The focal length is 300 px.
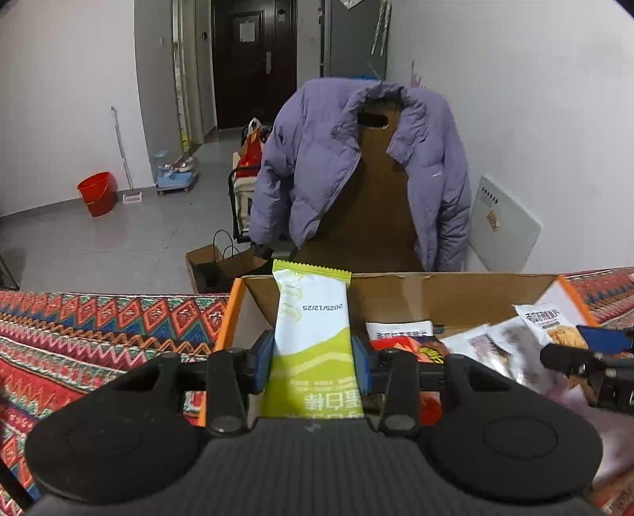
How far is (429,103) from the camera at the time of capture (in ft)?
2.369

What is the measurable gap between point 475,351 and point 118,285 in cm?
170.2

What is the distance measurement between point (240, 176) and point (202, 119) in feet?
9.688

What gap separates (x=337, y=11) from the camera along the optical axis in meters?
1.809

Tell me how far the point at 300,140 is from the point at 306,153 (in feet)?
0.149

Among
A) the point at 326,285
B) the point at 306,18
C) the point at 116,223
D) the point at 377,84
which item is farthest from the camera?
the point at 306,18

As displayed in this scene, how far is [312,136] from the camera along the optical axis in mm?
783

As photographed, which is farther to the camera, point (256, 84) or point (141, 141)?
point (256, 84)

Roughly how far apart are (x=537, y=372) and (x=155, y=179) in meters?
2.612

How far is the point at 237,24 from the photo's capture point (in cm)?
301.8

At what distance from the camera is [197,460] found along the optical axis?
4.4cm

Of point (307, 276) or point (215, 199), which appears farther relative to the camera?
point (215, 199)

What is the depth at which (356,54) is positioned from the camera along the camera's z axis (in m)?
2.064

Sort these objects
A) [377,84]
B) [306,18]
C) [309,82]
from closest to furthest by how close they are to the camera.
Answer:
1. [377,84]
2. [309,82]
3. [306,18]

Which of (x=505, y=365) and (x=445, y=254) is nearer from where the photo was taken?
(x=505, y=365)

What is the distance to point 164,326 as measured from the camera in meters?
0.264

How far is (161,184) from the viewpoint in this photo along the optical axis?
7.031 feet

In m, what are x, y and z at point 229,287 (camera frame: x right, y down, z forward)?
(-0.303, 0.101, 0.994)

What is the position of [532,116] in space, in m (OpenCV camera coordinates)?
(0.755, -0.502, 0.747)

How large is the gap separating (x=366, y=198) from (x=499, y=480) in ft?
2.904

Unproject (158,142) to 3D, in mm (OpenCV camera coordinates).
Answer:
(-1370, -1006, 2171)

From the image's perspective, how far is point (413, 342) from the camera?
23.0cm

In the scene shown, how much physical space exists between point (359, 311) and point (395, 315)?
35 millimetres
